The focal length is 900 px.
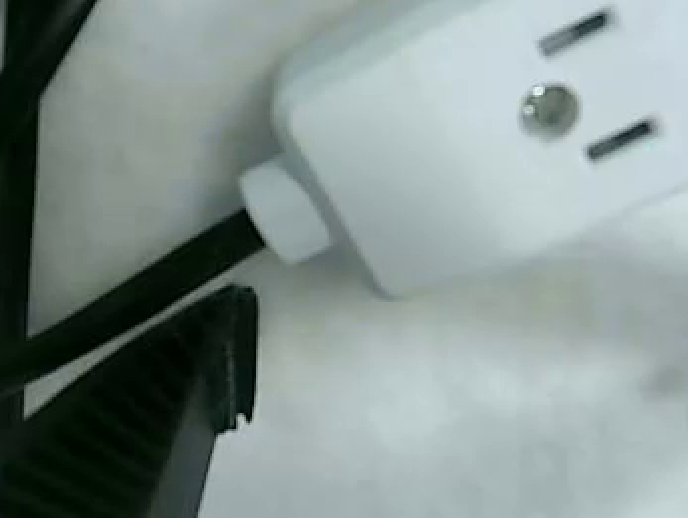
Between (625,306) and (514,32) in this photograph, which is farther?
(625,306)

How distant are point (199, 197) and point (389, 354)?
34mm

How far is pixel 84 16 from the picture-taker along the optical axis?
107 mm

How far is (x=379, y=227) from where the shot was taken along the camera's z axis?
9.6 cm

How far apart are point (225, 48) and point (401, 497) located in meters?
0.073

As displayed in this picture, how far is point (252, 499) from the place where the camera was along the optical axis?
0.138m

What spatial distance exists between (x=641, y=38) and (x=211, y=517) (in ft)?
0.304

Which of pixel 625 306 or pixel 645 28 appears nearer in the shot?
pixel 645 28

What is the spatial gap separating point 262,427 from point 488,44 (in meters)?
0.068

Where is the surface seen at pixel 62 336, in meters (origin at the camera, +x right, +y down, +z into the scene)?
(-0.038, 0.010, 0.120)

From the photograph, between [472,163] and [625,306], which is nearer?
[472,163]

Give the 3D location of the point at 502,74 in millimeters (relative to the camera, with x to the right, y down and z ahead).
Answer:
(16, -18, 90)

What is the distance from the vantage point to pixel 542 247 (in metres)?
0.098

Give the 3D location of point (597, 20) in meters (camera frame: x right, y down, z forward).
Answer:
(0.025, -0.023, 0.089)

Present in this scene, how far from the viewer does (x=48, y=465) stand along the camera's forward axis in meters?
0.093

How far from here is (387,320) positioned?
0.411 ft

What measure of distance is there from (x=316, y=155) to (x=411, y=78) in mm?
13

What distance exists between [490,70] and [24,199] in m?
0.064

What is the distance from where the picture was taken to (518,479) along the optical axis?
5.44 inches

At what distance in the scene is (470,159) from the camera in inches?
3.68

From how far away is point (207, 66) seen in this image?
0.362ft
